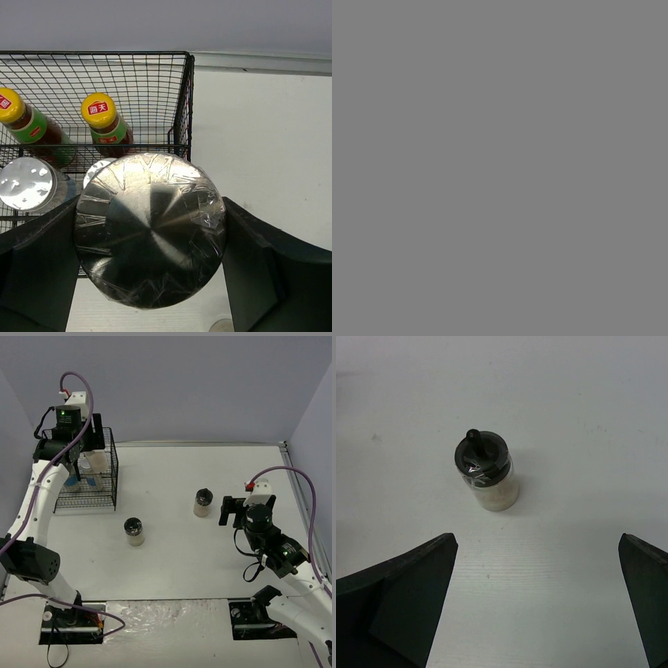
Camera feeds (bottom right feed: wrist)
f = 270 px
Identify whether the black-lidded jar at pixel (485, 474) is left or right of the gripper in the image.
=> Left
